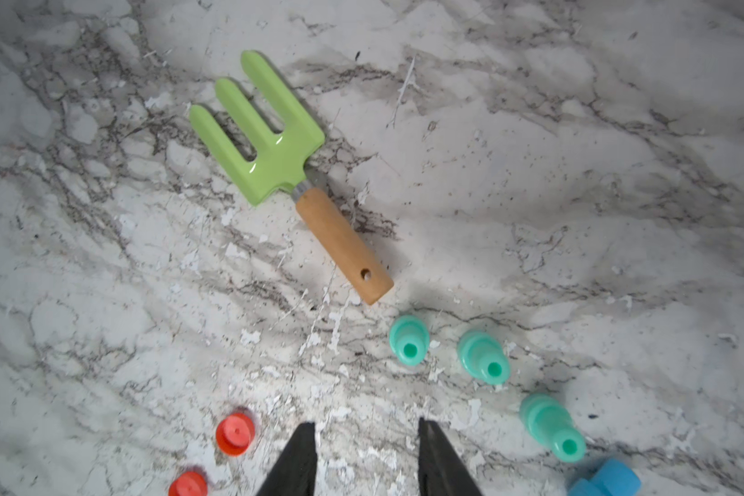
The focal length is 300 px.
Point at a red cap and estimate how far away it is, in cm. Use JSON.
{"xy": [234, 434], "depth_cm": 22.3}
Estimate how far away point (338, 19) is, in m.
0.213
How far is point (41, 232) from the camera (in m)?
0.240
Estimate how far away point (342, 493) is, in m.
0.217
